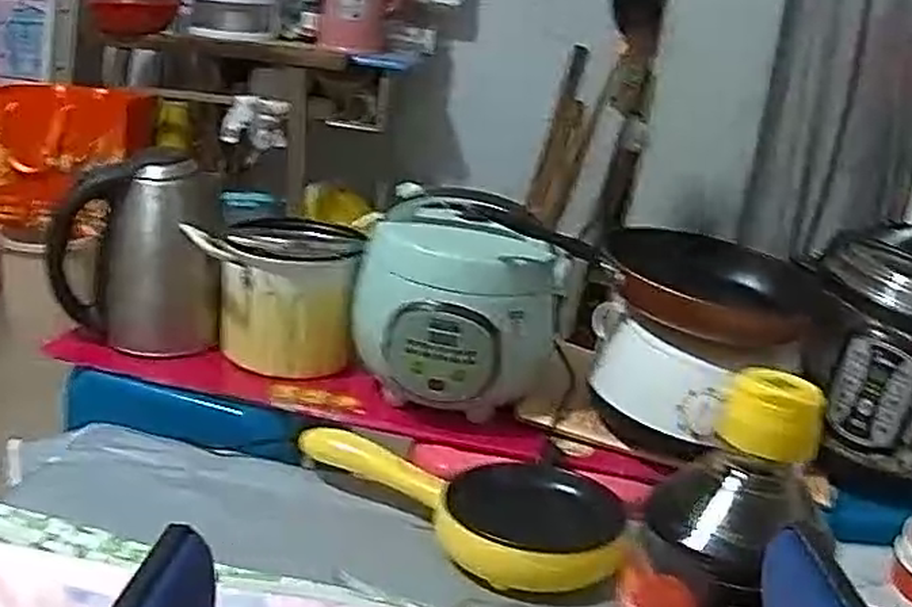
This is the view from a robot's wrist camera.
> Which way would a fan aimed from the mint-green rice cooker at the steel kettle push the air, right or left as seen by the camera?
left
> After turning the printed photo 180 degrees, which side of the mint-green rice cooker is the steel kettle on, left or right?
right
